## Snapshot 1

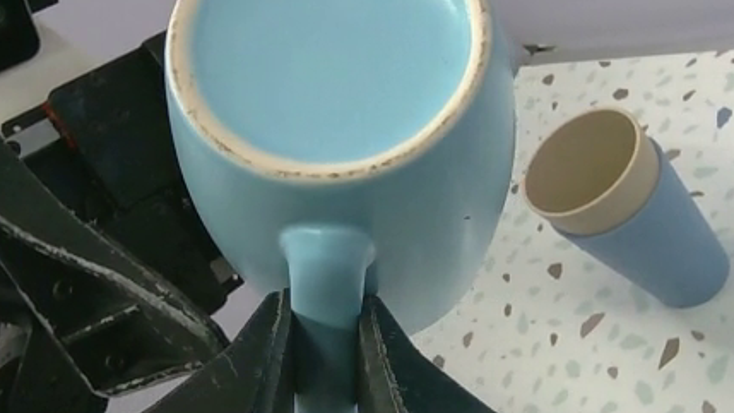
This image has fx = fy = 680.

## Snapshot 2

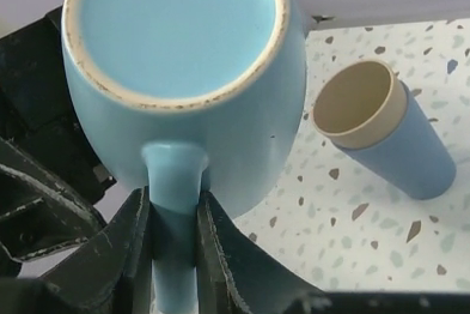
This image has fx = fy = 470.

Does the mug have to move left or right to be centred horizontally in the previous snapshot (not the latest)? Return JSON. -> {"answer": "left"}
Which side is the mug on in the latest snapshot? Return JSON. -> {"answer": "right"}
